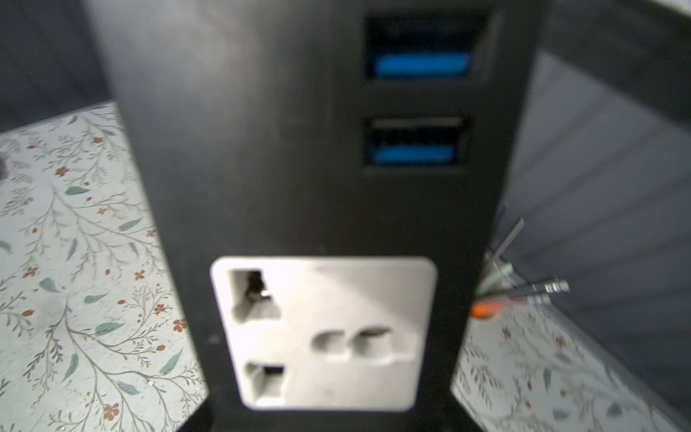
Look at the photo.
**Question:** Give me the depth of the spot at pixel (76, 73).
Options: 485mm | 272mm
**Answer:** 485mm

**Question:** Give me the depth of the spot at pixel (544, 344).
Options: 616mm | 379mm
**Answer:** 379mm

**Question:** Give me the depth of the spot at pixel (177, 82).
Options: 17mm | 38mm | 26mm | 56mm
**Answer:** 38mm

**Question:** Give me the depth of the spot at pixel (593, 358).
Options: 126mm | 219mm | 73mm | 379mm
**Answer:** 379mm

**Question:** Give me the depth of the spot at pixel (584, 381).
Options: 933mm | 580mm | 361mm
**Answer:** 361mm

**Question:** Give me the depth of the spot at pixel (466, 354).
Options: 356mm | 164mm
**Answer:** 356mm

